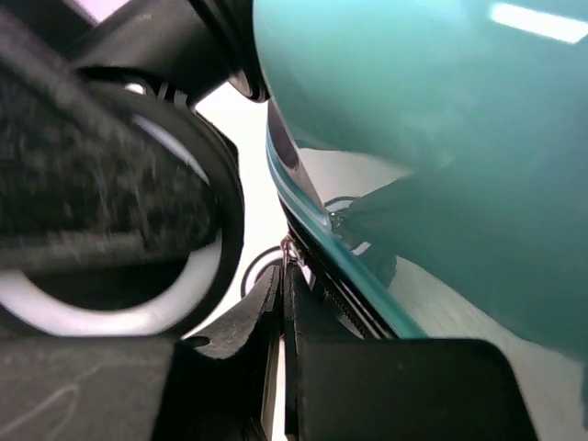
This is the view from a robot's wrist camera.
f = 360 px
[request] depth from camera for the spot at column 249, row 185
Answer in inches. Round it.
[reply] 13 inches.
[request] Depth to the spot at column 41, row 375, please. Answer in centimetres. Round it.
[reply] 3 centimetres.
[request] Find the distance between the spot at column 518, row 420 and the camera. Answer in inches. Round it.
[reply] 1 inch.
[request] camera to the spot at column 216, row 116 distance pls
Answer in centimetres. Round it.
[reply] 40 centimetres.
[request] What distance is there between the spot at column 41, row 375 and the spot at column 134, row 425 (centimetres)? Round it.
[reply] 1 centimetre.
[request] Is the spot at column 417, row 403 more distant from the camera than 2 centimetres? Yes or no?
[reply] Yes.
